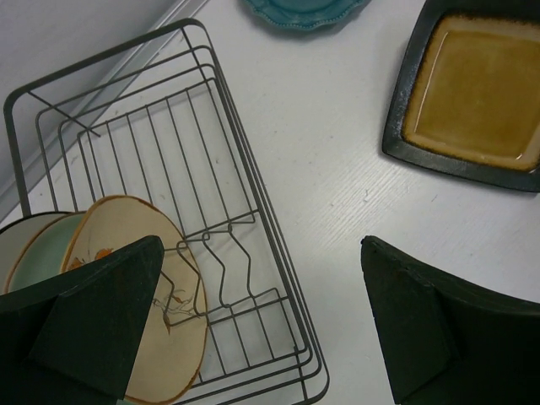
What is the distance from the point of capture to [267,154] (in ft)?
1.42

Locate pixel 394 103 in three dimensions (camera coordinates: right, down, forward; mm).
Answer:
(148, -125, 397)

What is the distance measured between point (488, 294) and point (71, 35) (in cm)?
54.4

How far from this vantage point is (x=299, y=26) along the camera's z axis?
1.407 feet

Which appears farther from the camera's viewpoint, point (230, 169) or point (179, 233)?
point (230, 169)

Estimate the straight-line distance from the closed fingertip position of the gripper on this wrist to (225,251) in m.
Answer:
0.28

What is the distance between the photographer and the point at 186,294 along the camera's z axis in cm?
37.5

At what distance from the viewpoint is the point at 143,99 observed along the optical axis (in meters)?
0.47

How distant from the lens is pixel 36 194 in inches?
18.38

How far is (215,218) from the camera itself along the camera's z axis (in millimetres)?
426

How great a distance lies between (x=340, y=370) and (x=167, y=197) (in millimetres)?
304

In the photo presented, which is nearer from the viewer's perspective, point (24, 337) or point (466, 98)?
point (24, 337)

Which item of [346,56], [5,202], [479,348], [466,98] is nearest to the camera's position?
[479,348]

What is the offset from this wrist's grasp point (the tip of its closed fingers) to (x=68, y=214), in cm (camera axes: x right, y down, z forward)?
(-18.8, -0.9, 16.1)

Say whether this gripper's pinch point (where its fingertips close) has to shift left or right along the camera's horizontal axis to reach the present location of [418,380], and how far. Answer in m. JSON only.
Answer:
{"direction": "right", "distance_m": 0.047}

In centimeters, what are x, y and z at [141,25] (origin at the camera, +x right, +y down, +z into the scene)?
(-19.8, -27.4, 49.4)

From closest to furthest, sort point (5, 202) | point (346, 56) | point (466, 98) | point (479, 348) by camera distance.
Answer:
point (479, 348) < point (466, 98) < point (346, 56) < point (5, 202)

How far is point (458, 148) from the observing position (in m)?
0.39

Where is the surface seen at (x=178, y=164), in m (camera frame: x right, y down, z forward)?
(-0.126, -0.057, 0.444)

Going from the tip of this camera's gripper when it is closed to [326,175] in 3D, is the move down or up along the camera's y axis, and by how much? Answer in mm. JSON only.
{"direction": "up", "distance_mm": 55}

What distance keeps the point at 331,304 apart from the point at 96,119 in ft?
1.35

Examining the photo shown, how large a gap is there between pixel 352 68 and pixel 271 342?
0.36m

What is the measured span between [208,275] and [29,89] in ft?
0.97

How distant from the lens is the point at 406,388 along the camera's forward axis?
10.1 centimetres

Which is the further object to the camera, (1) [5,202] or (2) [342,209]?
(1) [5,202]

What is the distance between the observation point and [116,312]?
107mm

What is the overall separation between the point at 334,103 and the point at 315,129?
4.3 centimetres
